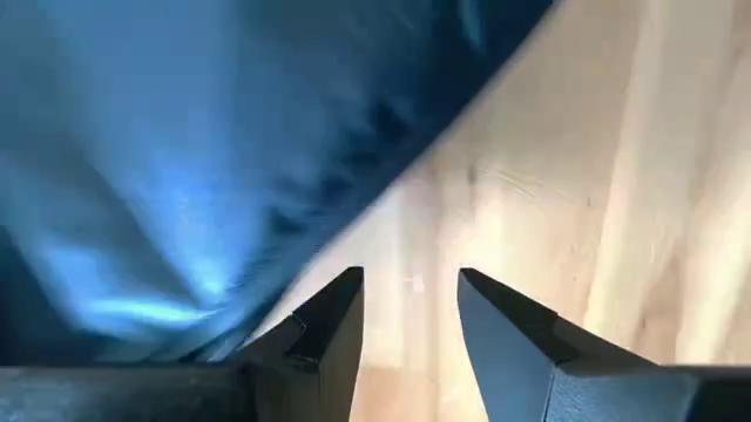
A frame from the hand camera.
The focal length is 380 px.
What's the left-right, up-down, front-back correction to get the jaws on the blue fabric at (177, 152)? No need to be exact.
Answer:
11 cm to the left, 2 cm up and 8 cm forward
